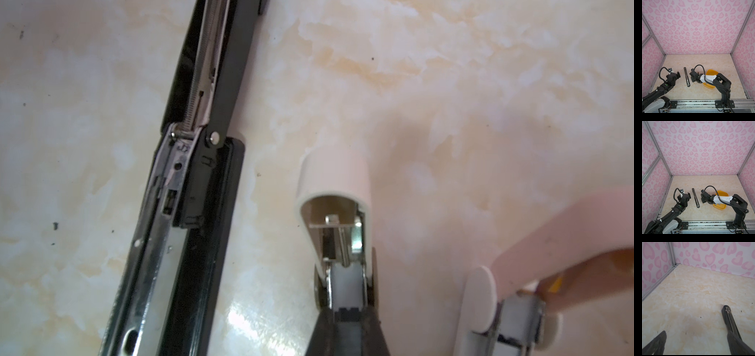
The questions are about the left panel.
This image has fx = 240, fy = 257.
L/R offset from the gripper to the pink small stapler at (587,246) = Right: 63 millimetres.
